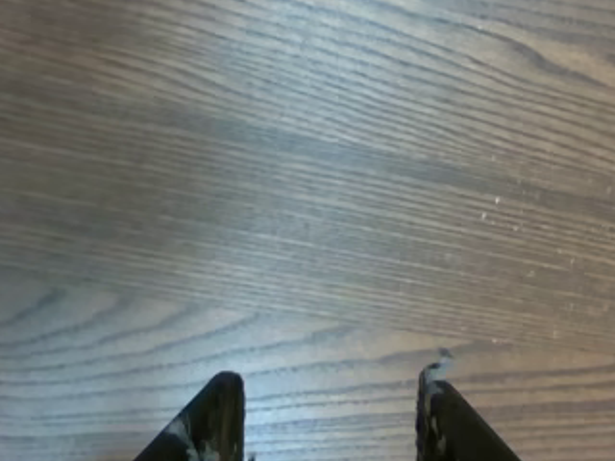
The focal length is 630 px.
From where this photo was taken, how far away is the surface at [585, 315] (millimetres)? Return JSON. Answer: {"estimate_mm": 348}
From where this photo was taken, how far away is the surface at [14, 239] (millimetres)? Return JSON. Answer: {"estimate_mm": 284}
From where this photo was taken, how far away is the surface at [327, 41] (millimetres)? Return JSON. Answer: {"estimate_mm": 279}
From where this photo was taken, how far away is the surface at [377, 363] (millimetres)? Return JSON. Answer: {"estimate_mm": 335}
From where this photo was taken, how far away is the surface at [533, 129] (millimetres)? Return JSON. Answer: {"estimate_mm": 309}
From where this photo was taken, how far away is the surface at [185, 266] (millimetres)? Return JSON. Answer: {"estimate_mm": 301}
